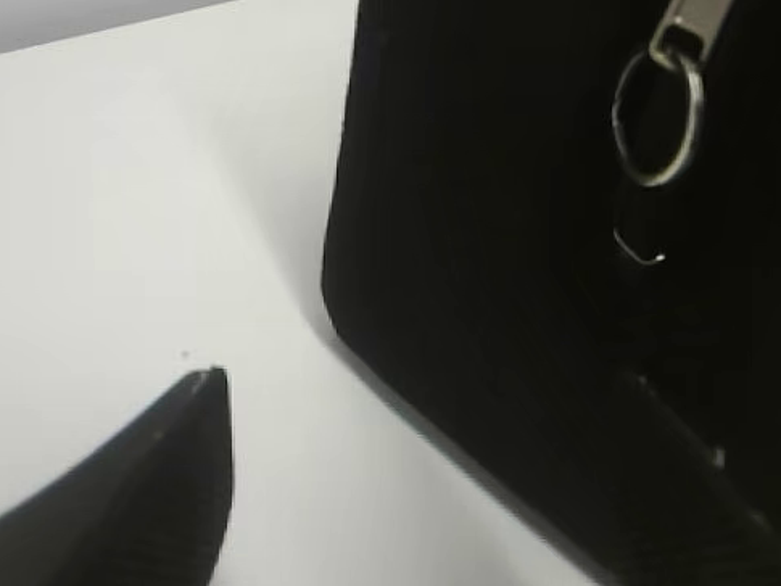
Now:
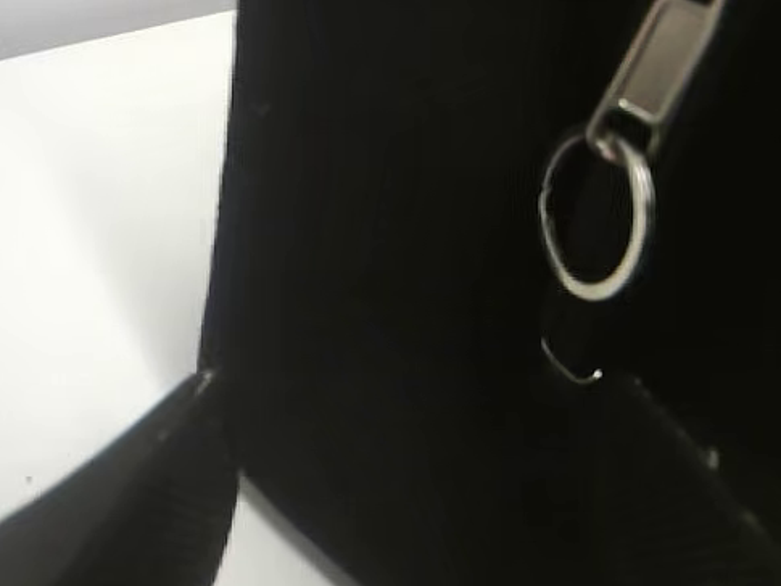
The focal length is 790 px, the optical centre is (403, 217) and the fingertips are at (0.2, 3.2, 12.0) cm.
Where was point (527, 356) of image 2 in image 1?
[599, 246]
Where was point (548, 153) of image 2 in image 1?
[619, 69]
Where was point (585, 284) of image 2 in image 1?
[647, 174]
